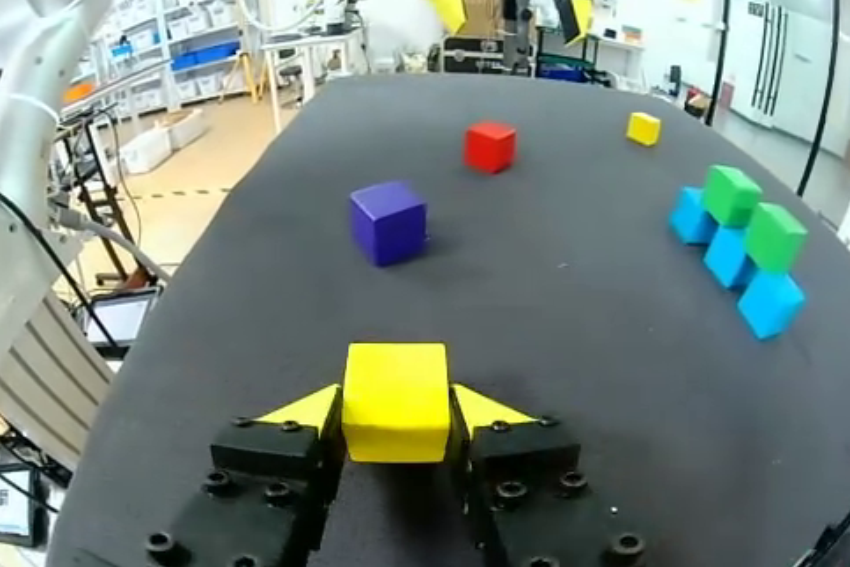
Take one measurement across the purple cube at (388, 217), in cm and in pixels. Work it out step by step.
True size ≈ 4.3 cm
Edge pixels: (388, 184), (388, 265)
Apparent size = 265 − 184 = 81 px
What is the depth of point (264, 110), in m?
3.170
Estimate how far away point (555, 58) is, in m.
3.327
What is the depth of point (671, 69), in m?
3.466
